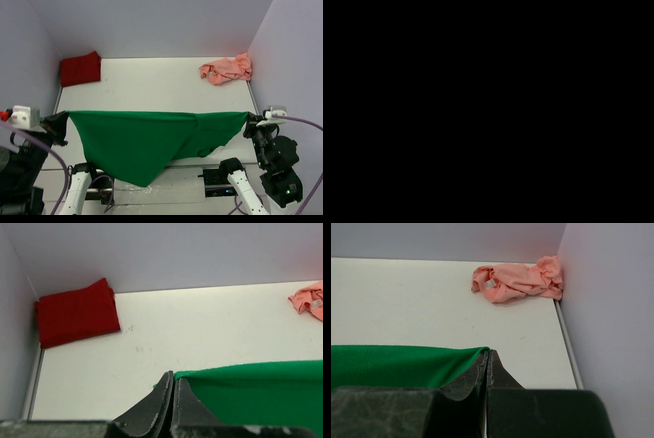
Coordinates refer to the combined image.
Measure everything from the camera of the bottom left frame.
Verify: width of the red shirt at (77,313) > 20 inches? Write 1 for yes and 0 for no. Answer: 0
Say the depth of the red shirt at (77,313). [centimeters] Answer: 76.3 centimeters
